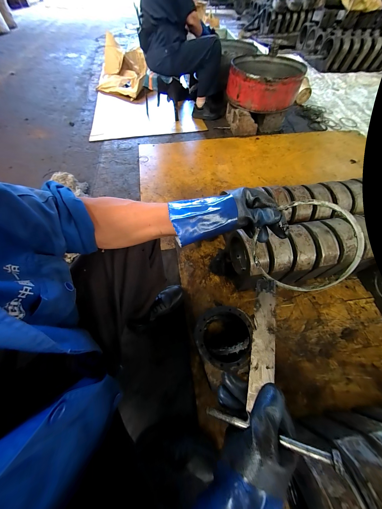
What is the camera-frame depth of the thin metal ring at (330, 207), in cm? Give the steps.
Edge pixels: (253, 245), (364, 245)
Actual span across the view ≈ 20.2 cm
Span in pixels = 364 - 253 = 111 px
Focal length ≈ 170 px
Distance from the camera = focal length * actual span / span in pixels = 170 * 20.2 / 111 = 30.9 cm
